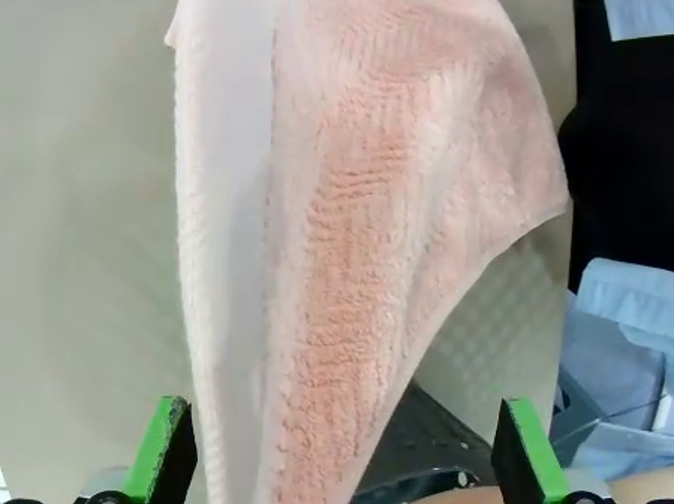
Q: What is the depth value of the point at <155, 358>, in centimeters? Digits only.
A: 45.6
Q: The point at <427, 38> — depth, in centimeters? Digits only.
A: 33.8
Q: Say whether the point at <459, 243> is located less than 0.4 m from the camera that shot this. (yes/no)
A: Yes.
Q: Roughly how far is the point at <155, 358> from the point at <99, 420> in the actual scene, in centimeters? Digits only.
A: 8.8
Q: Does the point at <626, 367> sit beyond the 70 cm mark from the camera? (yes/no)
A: Yes.
